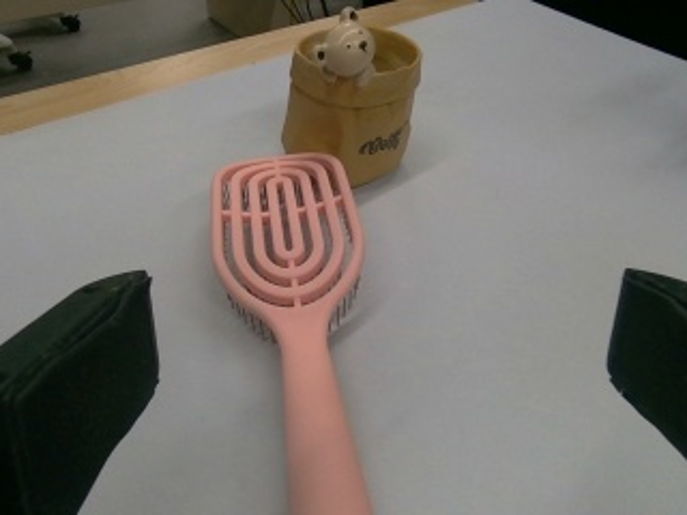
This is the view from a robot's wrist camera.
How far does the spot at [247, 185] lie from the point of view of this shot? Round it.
Roughly 10 inches.

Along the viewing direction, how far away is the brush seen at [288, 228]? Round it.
Roughly 9 inches.

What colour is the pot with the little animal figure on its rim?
The pot is a yellowish tan.

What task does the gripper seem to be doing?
Reaching to pick something up

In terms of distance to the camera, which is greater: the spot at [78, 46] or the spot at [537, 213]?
The spot at [78, 46].

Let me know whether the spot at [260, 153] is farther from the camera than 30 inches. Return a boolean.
False

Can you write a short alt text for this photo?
An open gripper is over a table holding a hairbrush and a small decorative pot.

